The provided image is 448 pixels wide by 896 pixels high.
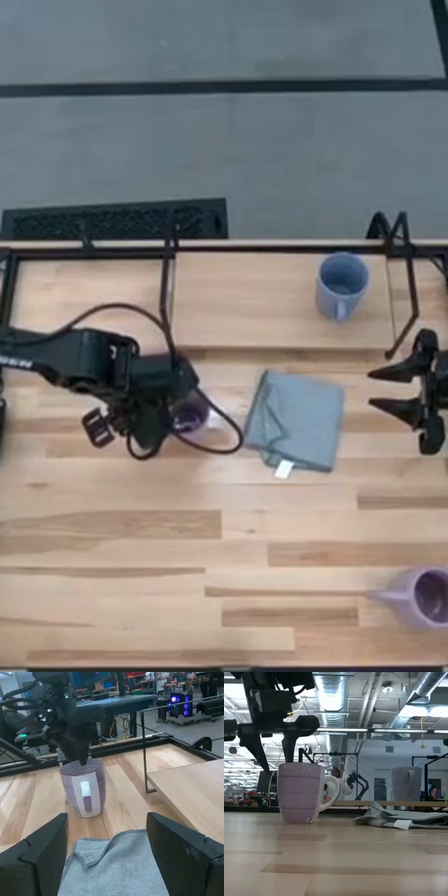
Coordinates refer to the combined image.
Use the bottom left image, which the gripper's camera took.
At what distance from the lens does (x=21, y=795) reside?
1.801 feet

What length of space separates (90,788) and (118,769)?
10.76 inches

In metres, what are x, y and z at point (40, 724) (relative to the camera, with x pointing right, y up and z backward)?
(-0.130, 0.108, -0.354)

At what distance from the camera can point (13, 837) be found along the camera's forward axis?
378 millimetres

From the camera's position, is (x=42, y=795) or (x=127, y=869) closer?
(x=127, y=869)

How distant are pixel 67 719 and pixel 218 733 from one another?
3.747 meters

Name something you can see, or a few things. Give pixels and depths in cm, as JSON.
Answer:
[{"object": "mug", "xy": [84, 787], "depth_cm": 35.7}, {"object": "cloth", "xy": [109, 858], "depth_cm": 28.2}]

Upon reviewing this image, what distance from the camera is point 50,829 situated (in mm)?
82

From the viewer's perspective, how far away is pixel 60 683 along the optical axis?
0.358 m

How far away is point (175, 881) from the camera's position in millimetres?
82

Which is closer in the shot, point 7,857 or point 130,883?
point 7,857

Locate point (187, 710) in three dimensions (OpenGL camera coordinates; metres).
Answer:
(1.465, 1.446, -4.149)

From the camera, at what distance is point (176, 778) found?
42.6 centimetres

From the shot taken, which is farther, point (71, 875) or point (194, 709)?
point (194, 709)

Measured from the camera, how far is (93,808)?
39.4 centimetres

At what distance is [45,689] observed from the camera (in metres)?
0.366

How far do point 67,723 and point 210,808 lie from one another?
0.891 feet

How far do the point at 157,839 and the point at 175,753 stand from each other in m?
0.630
